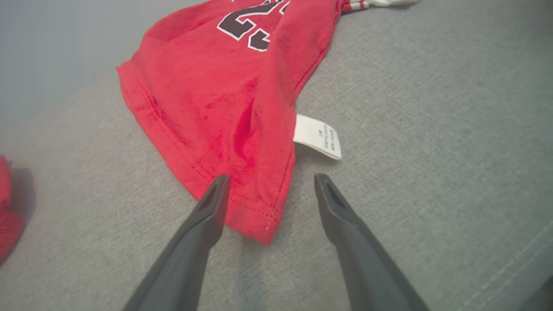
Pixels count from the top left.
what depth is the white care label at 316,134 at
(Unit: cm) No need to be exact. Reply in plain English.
The white care label at 316,134 has a depth from the camera of 13 cm.

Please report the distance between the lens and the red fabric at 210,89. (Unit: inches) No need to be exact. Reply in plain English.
The range from the camera to the red fabric at 210,89 is 7 in.

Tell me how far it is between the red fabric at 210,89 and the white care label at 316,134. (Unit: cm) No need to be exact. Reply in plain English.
The distance from the red fabric at 210,89 to the white care label at 316,134 is 11 cm.

